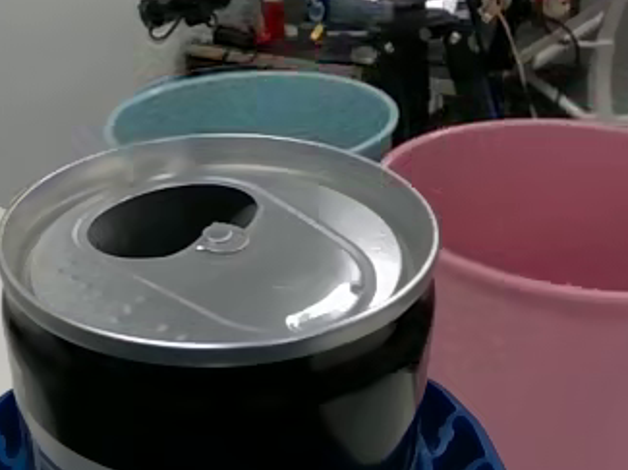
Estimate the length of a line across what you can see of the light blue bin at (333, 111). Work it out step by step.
Actual span ≈ 16.3 cm
Opposite edges: (119, 105), (397, 117)
Span in the image = √((397 - 119)² + (117 - 105)²) = 278 px
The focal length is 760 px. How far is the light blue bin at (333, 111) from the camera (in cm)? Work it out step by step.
Distance = focal length × actual span / span in the image = 760 × 16.3 / 278 = 44.6 cm
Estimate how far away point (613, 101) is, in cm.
212.7
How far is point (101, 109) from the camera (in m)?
1.866
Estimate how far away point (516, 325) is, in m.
0.261
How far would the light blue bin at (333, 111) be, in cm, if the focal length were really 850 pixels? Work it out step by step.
Distance = focal length × actual span / span in the image = 850 × 16.3 / 278 = 49.8 cm
